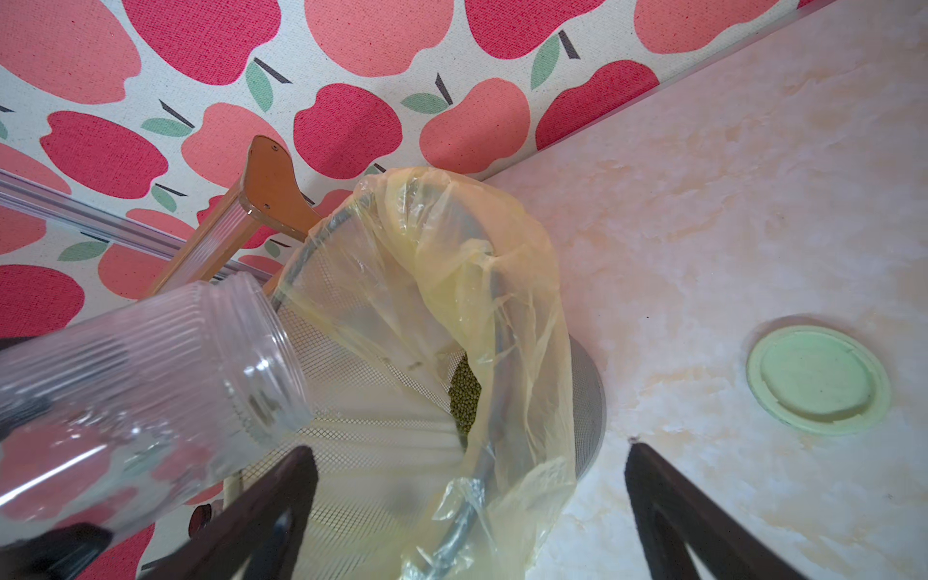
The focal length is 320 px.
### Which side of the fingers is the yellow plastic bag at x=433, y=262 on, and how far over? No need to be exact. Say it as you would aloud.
left two centimetres

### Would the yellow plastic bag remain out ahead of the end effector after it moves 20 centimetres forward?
no

